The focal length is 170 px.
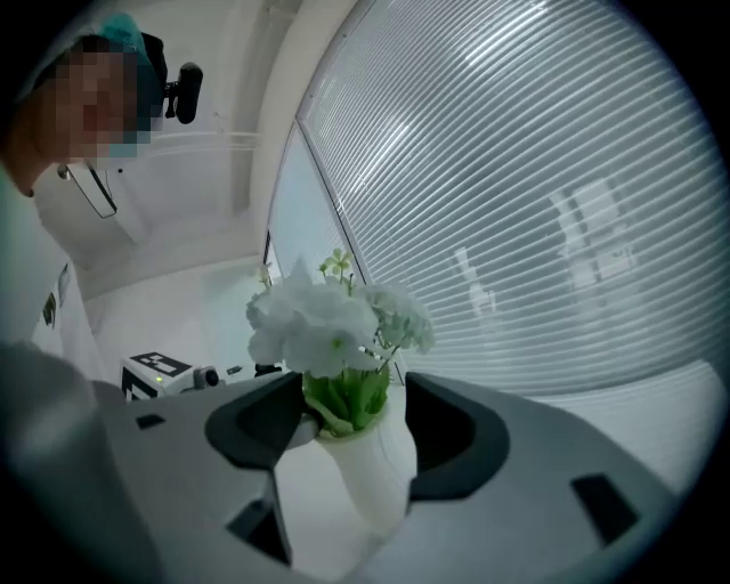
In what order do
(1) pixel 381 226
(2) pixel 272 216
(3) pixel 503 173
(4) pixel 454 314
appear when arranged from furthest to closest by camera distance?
(2) pixel 272 216, (1) pixel 381 226, (4) pixel 454 314, (3) pixel 503 173

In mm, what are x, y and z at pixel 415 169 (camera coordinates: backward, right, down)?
(-385, 136, -309)

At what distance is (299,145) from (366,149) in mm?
612

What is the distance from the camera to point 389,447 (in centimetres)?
30.6

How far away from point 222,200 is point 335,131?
2.432m

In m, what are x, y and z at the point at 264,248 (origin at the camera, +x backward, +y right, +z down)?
(-1.959, -1.239, -0.509)

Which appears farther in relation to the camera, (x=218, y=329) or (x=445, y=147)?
(x=218, y=329)

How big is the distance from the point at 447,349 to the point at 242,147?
104.29 inches

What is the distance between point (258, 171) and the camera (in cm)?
154.3

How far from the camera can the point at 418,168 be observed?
37.9 cm

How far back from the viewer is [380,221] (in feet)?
1.737

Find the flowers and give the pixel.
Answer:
[330,326]

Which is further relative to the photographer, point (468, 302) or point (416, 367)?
point (416, 367)

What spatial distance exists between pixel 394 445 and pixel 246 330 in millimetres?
2341

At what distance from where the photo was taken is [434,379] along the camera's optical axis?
0.075 m

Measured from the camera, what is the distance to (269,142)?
112.6 centimetres

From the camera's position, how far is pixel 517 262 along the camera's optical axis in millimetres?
273

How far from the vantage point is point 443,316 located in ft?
1.442
